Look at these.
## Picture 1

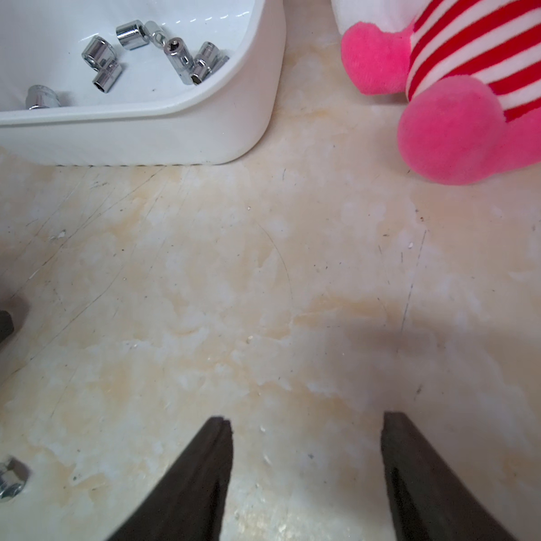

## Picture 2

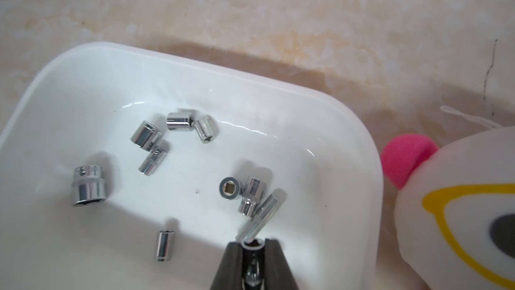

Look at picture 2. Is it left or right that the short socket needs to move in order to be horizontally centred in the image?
right
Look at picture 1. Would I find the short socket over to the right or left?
left
